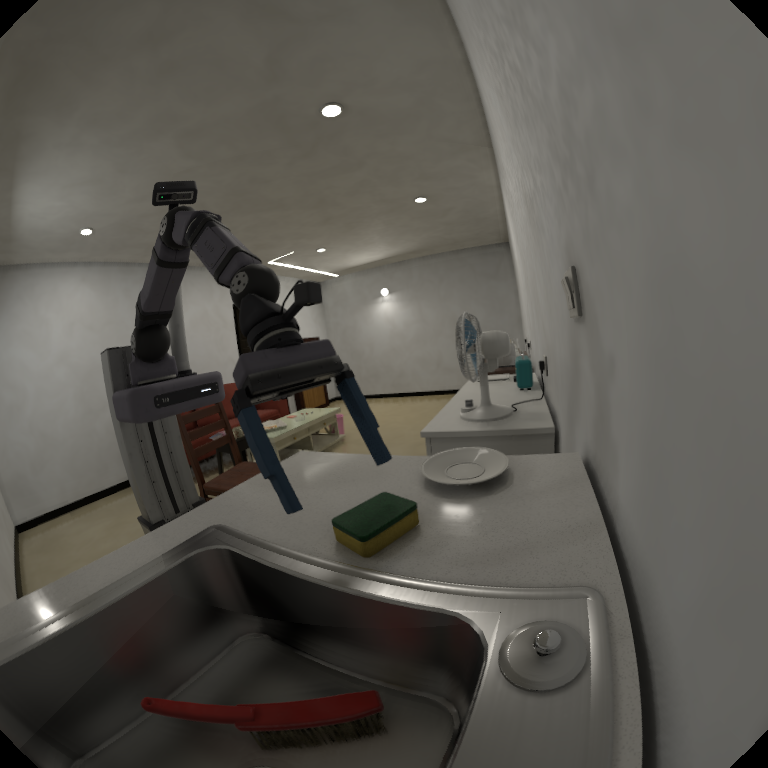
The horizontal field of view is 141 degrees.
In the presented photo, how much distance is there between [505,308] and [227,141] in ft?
16.085

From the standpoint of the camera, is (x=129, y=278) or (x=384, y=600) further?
(x=129, y=278)

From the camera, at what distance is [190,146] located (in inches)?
53.73

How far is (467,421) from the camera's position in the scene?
3.629ft

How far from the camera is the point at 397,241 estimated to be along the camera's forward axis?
451.1 cm

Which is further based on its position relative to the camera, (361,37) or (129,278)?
(129,278)

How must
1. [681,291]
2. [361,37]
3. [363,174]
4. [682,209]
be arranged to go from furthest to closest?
[363,174], [361,37], [681,291], [682,209]

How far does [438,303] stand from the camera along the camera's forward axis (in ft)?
18.496

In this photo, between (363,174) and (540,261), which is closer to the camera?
(540,261)

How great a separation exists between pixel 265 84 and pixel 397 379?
18.093ft

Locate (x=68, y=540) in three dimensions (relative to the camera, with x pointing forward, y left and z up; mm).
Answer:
(1426, 2716, -1347)

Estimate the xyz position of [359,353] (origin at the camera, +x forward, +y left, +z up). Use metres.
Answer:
(6.510, 0.515, 0.641)

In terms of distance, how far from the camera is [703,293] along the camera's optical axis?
0.330 ft

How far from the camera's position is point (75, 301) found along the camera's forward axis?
214.9 cm

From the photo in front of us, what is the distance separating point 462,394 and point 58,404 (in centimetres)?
385.4

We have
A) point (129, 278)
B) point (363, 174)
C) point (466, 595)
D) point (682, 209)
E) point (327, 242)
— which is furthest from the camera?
point (327, 242)

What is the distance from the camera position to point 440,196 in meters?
2.977

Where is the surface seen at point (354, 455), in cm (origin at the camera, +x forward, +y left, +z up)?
(66.5, 6.4, -15.6)

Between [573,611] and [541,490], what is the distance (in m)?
0.228

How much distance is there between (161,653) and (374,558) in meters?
0.332

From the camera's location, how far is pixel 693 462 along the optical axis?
4.72 inches

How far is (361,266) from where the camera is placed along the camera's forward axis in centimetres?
581.3

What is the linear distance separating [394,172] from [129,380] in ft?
8.853
